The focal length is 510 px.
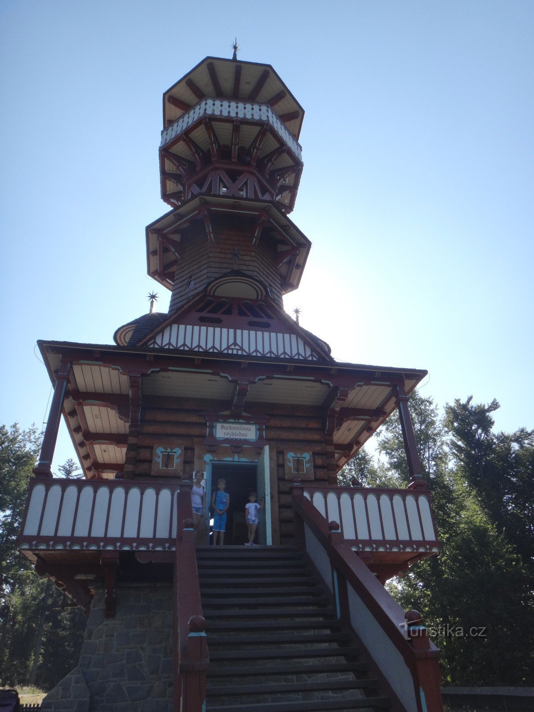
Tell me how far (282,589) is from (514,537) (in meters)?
21.9

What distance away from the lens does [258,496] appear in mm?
10719

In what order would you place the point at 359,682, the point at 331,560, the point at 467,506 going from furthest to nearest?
the point at 467,506
the point at 331,560
the point at 359,682

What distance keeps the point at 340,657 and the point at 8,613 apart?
4067 cm

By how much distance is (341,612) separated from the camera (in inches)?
250

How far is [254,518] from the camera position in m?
9.73

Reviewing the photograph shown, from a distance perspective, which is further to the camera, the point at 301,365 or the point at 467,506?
the point at 467,506

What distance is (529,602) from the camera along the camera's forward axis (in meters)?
20.7

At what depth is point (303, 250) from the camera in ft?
54.4

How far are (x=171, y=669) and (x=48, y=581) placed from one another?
39946 millimetres

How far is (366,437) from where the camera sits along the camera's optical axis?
13797mm

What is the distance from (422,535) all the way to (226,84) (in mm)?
15696

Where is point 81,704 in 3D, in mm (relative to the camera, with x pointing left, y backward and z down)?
(2719, -7414, 5102)

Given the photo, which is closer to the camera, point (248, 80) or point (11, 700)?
point (11, 700)

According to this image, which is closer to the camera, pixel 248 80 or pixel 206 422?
pixel 206 422

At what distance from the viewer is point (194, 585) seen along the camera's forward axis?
5.57m

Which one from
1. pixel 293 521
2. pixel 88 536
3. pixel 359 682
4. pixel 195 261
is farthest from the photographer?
pixel 195 261

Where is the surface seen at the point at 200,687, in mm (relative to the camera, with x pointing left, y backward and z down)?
(545, -4152, 2719)

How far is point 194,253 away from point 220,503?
322 inches

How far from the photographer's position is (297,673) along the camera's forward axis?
5172 mm

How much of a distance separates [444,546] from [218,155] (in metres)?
20.8

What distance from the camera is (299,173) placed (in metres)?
18.4

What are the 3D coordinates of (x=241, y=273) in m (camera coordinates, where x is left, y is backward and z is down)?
(0.65, -12.82, -2.08)
